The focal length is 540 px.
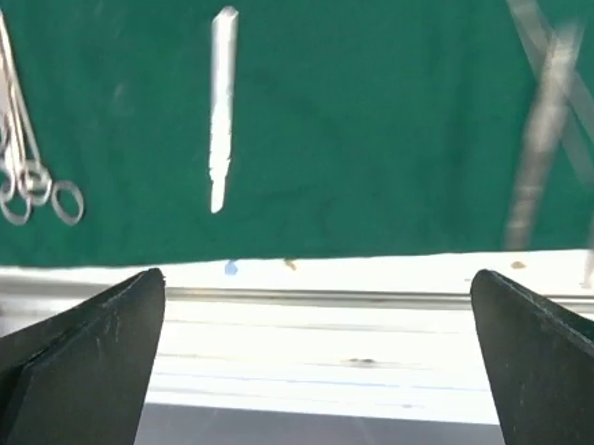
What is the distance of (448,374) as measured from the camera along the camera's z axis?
1.195ft

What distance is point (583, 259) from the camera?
31.9 centimetres

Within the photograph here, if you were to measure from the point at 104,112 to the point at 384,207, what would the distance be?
19.1 cm

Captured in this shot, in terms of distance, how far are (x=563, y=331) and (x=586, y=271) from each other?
25.9 cm

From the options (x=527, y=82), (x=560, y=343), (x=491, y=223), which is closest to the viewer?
(x=560, y=343)

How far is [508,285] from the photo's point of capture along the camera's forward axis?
0.125 meters

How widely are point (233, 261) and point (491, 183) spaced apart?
176 millimetres

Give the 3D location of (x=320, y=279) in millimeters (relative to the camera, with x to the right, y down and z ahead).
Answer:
(16, 39, 363)

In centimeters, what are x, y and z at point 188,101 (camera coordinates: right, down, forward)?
(-6.7, -7.6, 33.8)

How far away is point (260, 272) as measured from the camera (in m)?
0.371

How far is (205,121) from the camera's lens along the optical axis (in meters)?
0.340

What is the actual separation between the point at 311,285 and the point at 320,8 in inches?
6.91

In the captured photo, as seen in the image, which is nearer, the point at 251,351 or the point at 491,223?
the point at 491,223

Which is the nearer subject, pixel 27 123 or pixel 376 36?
pixel 376 36

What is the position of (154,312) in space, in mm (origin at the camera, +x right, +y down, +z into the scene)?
(-37, 24, 143)

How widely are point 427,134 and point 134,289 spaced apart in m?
0.225

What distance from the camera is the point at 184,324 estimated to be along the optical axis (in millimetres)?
397

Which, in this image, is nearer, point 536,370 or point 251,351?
point 536,370

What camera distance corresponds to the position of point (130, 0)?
0.325 meters

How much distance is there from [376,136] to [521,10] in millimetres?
104

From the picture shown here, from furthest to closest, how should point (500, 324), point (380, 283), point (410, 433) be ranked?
point (410, 433) → point (380, 283) → point (500, 324)

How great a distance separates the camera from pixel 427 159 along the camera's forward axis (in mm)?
316

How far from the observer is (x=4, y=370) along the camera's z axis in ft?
0.267
